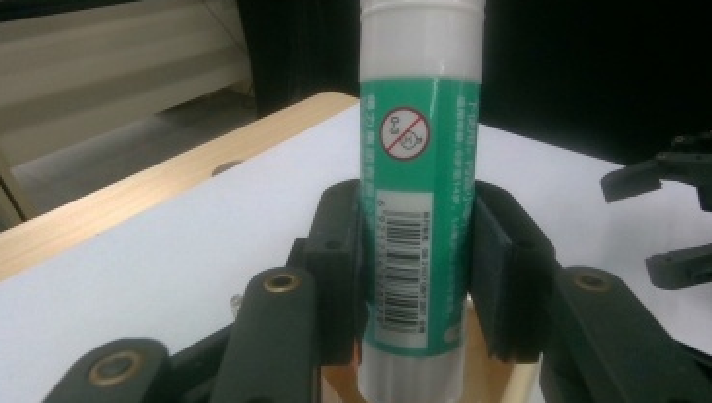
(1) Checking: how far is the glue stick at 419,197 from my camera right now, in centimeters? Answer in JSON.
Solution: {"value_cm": 8.5}
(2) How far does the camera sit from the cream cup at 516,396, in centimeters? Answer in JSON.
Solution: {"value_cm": 13.7}
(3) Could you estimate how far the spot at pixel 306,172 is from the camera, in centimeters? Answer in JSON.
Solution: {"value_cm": 44.2}
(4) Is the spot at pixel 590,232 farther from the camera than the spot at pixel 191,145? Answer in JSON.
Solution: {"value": false}
